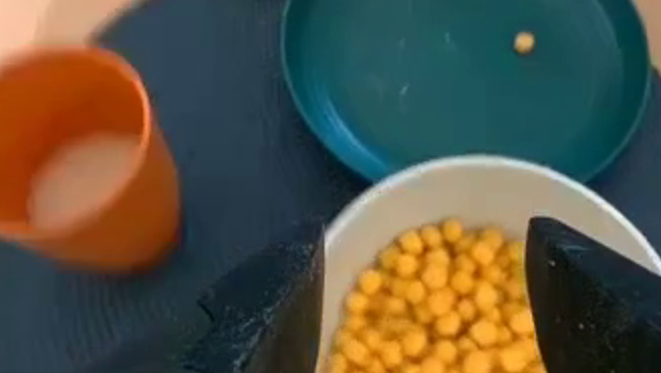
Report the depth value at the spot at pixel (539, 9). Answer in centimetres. 37.0
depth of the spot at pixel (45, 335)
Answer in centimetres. 32.2
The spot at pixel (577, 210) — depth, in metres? 0.269
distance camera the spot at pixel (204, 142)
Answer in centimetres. 35.7
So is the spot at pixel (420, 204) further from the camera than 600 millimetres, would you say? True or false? False.
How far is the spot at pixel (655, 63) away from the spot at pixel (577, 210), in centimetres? 15.6
